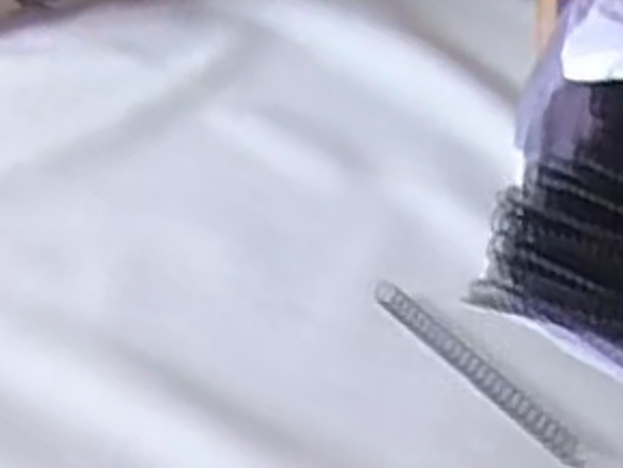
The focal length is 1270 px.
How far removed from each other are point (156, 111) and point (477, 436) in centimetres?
35.7

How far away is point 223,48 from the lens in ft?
2.868

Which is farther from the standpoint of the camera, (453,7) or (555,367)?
(453,7)

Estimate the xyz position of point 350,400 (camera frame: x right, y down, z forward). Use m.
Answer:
(0.018, 0.076, 0.588)

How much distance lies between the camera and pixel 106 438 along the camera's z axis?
1.917ft

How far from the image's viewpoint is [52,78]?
853 millimetres

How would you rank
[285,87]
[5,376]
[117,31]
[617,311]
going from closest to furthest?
[617,311] → [5,376] → [285,87] → [117,31]

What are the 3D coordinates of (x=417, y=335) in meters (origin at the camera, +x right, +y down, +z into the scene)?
(0.050, 0.048, 0.608)

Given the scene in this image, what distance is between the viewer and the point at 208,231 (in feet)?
2.356

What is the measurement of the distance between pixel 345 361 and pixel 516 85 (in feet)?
0.897

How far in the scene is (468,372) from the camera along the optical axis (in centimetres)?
57.7

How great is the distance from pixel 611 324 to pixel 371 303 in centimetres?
12.3

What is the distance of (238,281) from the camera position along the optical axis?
2.225 ft

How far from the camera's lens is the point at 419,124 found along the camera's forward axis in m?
0.780

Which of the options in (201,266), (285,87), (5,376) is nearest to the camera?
(5,376)

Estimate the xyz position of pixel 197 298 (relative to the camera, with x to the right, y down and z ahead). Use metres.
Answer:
(-0.057, 0.033, 0.670)

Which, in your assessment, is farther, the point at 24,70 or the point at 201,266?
the point at 24,70

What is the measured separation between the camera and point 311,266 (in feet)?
2.232

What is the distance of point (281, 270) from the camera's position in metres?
0.680

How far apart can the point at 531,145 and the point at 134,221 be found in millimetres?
229

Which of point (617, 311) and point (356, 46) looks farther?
point (356, 46)

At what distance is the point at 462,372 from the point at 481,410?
29mm

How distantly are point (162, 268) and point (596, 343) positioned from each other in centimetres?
24.0
